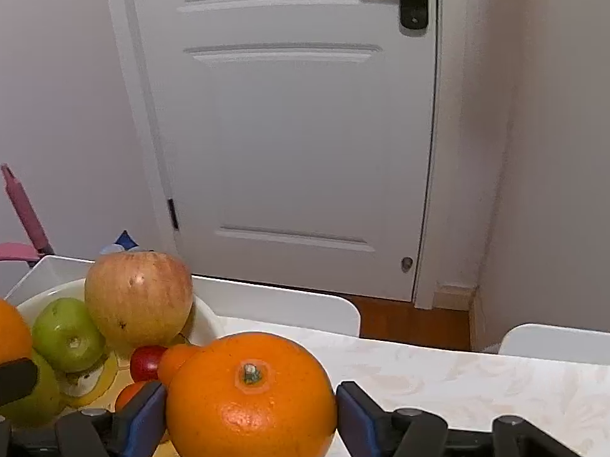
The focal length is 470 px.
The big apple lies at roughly 278 mm from the camera.
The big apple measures 70 mm across.
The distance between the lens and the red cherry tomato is 295 mm.
